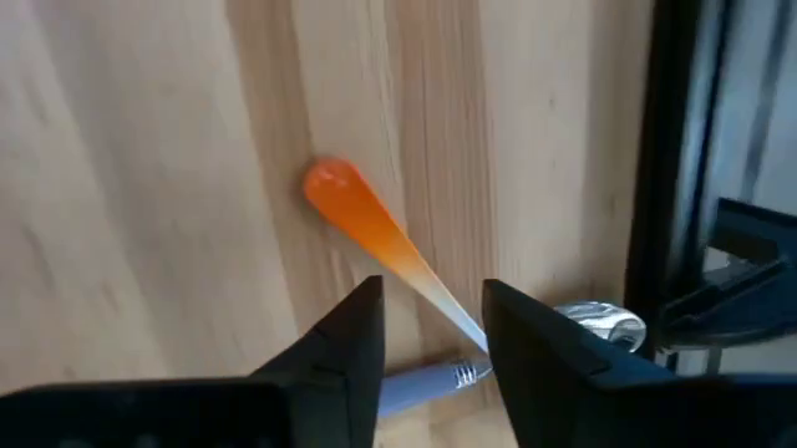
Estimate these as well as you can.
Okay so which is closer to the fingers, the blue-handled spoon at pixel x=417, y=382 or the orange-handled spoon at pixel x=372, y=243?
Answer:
the orange-handled spoon
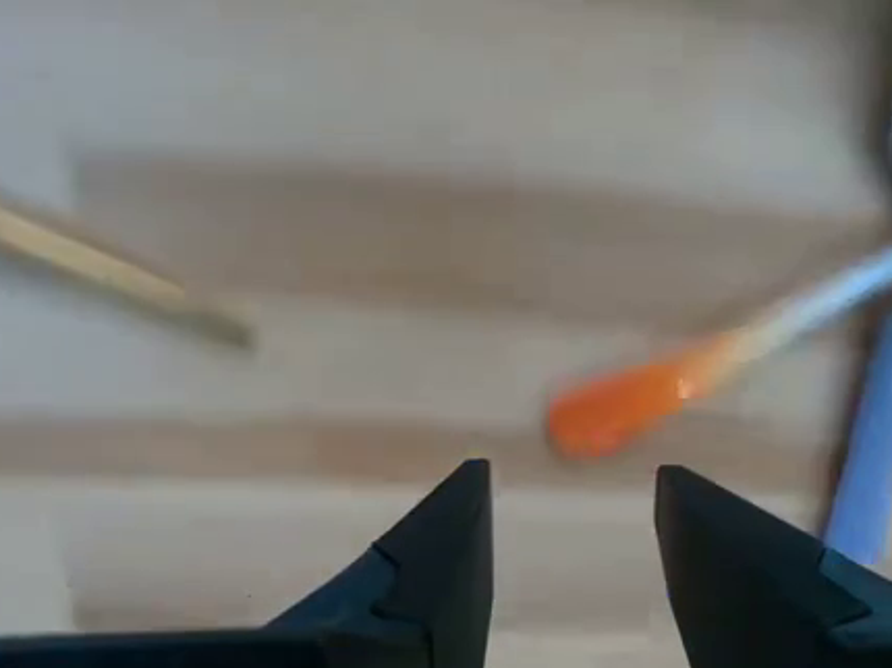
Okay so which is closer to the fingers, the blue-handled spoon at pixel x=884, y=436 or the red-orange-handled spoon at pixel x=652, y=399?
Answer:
the red-orange-handled spoon
